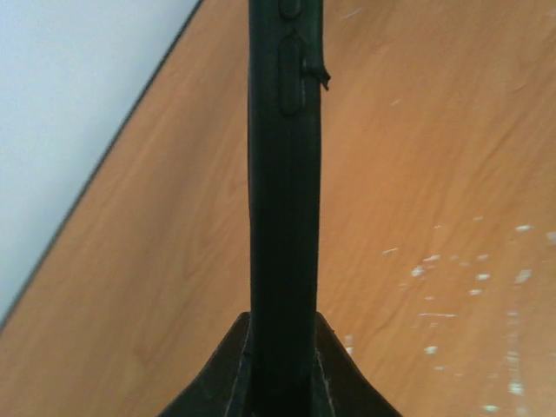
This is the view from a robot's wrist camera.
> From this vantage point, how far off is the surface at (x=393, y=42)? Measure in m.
0.324m
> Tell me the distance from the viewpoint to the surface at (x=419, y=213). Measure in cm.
27.0cm
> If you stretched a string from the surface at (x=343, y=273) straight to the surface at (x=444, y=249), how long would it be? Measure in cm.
7.9cm
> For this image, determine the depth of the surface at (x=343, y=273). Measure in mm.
280mm
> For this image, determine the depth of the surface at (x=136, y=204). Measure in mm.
391mm
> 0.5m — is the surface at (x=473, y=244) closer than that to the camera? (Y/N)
Y
